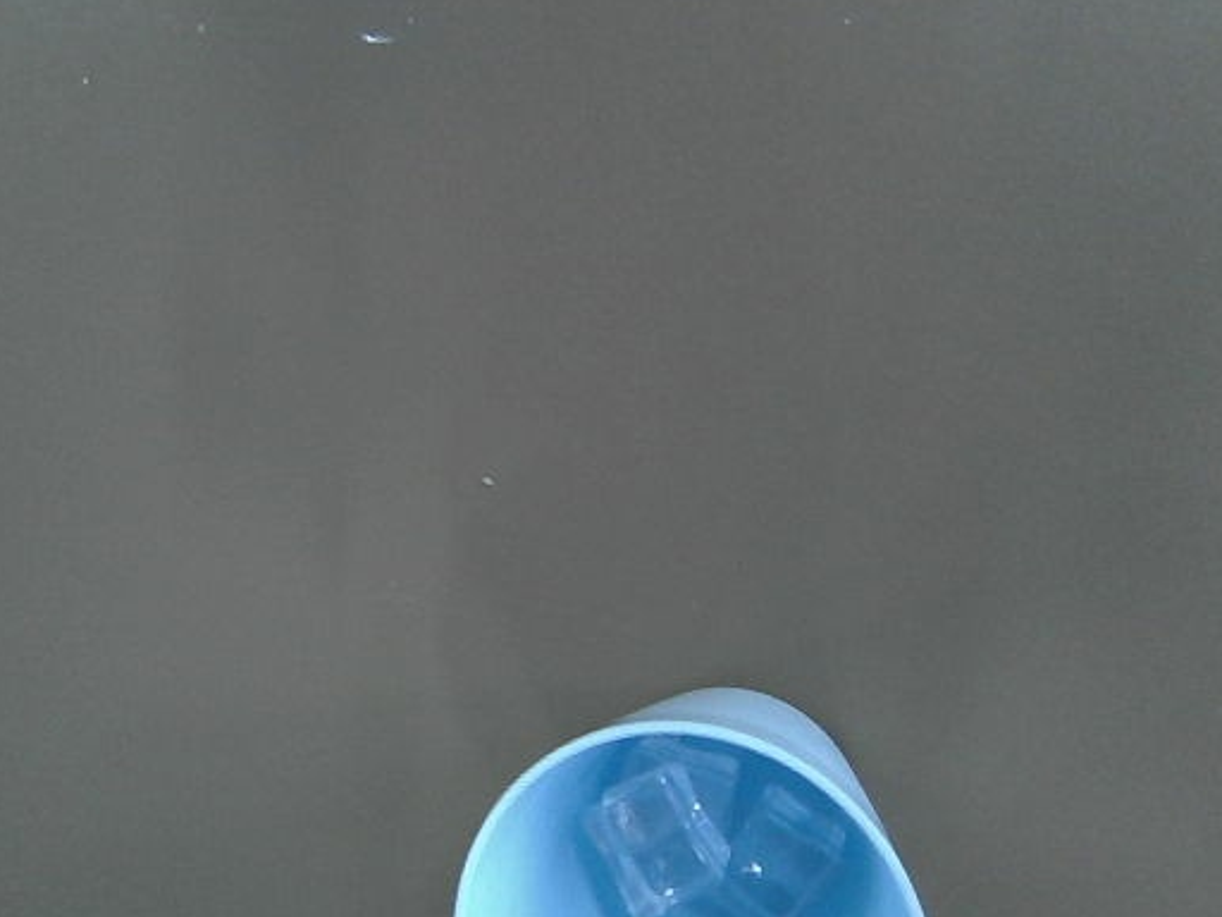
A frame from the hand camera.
Would you mind estimating how wide the ice at column 659, row 846 is? I need it in centimetres. Leave out the unit.
Answer:
2.5
Give me the range from the camera to the ice at column 659, row 846. I need it in centimetres. Leave out the unit.
Answer:
25.0
